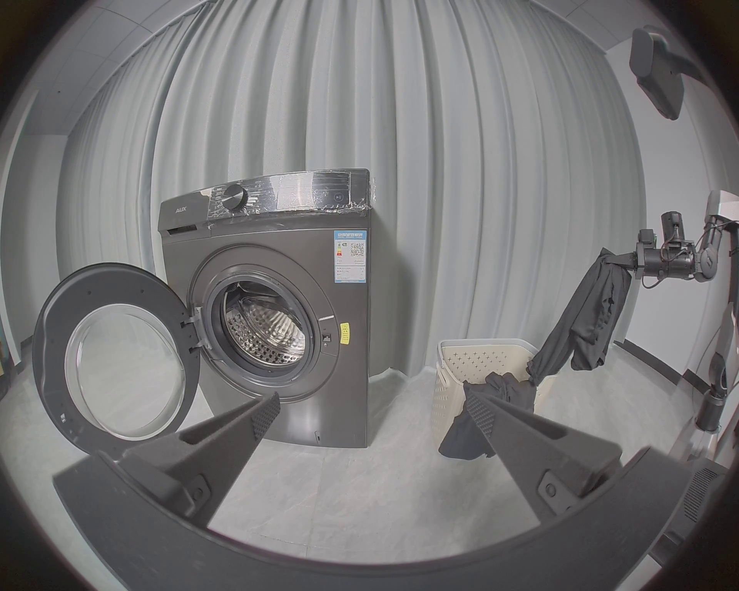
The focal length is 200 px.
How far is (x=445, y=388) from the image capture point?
545 mm

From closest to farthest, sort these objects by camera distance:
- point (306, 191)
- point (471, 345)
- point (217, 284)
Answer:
1. point (306, 191)
2. point (217, 284)
3. point (471, 345)

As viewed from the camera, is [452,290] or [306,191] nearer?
[306,191]

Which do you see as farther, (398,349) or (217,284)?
(398,349)

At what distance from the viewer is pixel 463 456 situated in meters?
0.441

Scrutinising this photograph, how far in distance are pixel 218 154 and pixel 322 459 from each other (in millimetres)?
1392

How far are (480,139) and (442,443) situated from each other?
45.64 inches

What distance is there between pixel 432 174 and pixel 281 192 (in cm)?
63.2

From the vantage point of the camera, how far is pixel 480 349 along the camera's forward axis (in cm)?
68.2

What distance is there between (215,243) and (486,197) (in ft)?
3.253

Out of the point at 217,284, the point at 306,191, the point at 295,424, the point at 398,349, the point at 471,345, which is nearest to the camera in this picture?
the point at 306,191

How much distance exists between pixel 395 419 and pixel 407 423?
0.053m

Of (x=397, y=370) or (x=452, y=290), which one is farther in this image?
(x=397, y=370)

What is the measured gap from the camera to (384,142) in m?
0.694

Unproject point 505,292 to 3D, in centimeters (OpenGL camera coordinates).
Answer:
(66.6, 1.0, -85.5)

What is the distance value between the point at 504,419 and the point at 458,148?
99.7cm

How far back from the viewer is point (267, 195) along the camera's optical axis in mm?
369

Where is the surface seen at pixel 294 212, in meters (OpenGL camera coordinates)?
(-0.153, 0.171, -0.378)

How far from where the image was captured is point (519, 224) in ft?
2.497

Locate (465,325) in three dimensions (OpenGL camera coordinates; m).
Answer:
(0.462, -0.147, -0.896)

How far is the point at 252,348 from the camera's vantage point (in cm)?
60.7

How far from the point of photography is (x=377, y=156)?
2.287 ft

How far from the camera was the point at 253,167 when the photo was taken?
2.468 ft
